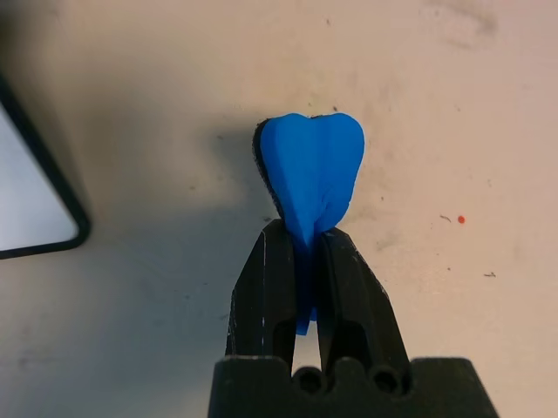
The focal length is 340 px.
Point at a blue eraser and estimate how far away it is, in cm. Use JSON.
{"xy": [310, 156], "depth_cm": 10.9}
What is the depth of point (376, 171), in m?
0.14
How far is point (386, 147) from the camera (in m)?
0.14
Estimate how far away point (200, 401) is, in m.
0.14
